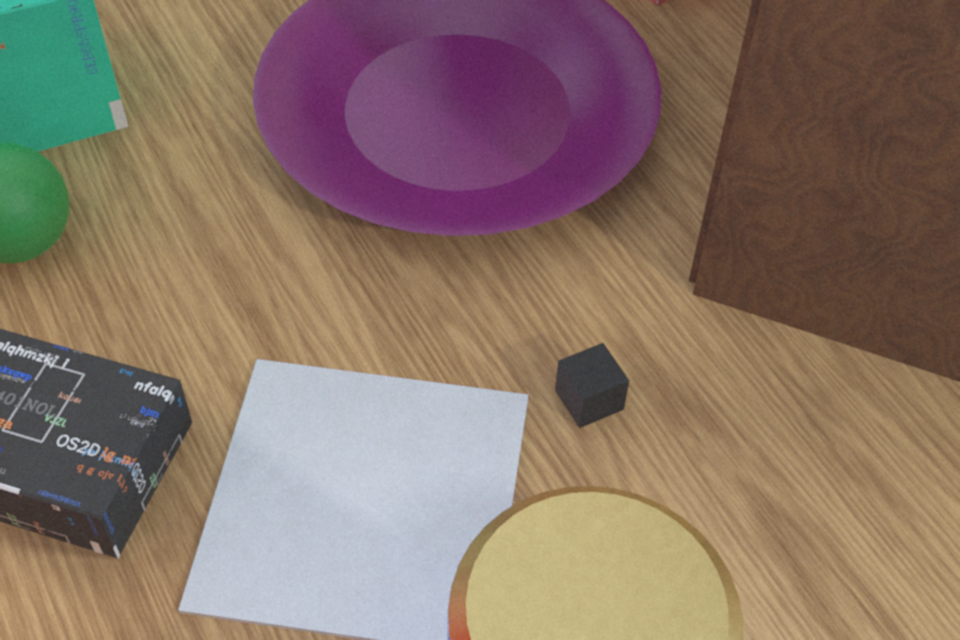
depth from camera for the block at <591, 385>

Roughly 17.7 inches.

Quick sanity check: pixel <939, 519> more than 40 inches out from the camera?

No

How long would a straight line from the plate at <457, 108> to the tile at <352, 501> be?

Just about 7.6 inches.

What depth would a depth sensor at the camera report for pixel <167, 185>?

20.8 inches.

Checking: how far is pixel <477, 130> from the block at <591, 385>?

That's roughly 5.8 inches.

Between pixel <658, 428> and pixel <942, 468>, how far is it?

Just about 3.9 inches.

Is the plate at <457, 108> less than 10 inches out from the lens?

No

What's the range from the camera to pixel <51, 66>?

Looks like 20.1 inches.

